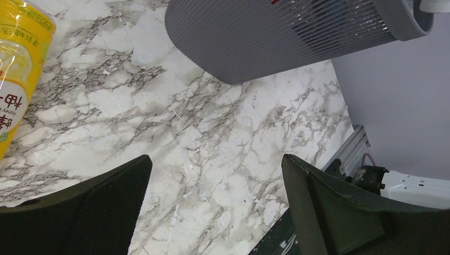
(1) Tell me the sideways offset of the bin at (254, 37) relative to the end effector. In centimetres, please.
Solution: 4.6 centimetres to the right
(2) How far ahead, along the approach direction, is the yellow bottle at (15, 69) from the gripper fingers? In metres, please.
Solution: 0.106 metres
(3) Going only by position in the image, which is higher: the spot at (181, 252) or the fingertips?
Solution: the fingertips
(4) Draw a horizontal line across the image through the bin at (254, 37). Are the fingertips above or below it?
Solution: below
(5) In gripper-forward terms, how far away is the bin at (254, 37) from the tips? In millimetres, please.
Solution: 204 millimetres
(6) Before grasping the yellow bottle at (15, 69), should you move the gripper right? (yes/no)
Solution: no
